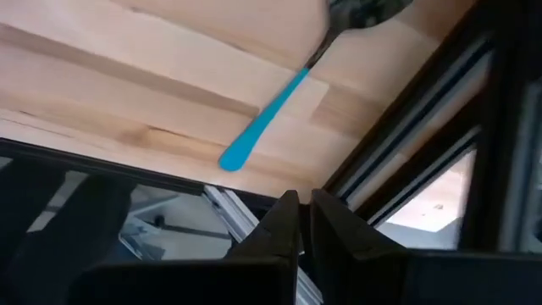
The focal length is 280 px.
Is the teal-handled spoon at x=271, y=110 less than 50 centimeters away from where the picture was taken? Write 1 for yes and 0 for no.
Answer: 1
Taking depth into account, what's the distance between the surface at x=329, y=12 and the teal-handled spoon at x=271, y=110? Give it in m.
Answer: 0.074 meters.
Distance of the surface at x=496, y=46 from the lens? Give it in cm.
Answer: 14.3 centimeters.
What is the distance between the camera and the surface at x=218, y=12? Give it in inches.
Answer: 5.9 inches.
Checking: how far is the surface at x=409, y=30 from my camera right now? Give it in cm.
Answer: 15.9 centimeters.
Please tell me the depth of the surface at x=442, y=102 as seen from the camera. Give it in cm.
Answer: 17.5 centimeters.
